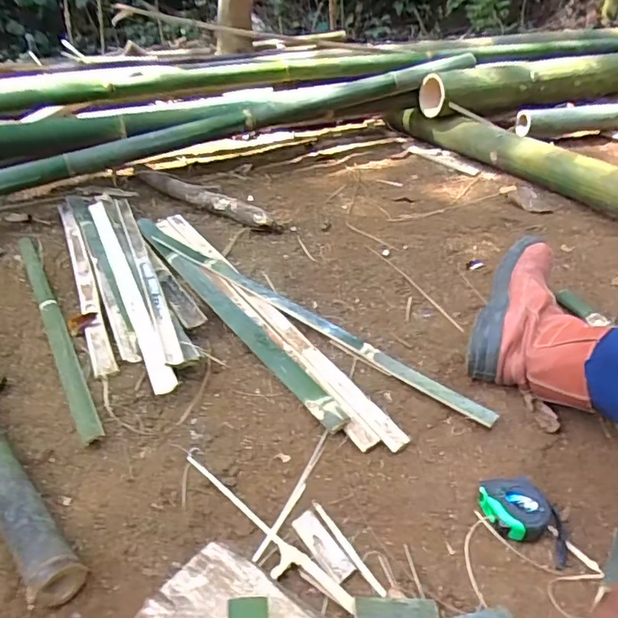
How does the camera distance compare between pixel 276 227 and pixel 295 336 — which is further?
pixel 276 227

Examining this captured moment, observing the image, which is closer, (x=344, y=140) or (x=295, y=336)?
(x=295, y=336)

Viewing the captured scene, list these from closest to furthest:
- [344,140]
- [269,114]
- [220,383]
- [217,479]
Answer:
[217,479] < [220,383] < [269,114] < [344,140]

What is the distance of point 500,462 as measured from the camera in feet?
2.28

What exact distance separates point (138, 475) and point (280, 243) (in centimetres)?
62.3

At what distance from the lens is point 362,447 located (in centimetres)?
69.8

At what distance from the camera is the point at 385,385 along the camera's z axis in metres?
0.79

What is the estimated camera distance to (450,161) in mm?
1593

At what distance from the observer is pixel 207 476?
65.8cm

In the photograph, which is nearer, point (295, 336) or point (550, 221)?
point (295, 336)

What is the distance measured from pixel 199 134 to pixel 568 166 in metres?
0.97

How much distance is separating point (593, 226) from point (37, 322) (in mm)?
1195

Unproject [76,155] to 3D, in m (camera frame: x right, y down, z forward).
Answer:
(-0.589, -0.388, 1.327)

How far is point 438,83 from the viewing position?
161.2 centimetres

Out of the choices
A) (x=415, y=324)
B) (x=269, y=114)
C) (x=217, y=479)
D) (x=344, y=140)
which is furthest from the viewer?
(x=344, y=140)

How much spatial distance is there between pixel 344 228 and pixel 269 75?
32.50 inches

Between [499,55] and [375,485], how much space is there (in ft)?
6.28

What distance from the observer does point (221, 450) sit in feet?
2.28

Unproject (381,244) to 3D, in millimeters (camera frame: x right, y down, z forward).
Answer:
(156, -138, 1124)

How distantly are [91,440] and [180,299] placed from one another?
335 millimetres

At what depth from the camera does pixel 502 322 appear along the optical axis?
800 millimetres

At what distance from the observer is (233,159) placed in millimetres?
1813

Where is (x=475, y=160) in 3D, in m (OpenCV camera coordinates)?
(0.494, -0.441, 1.555)
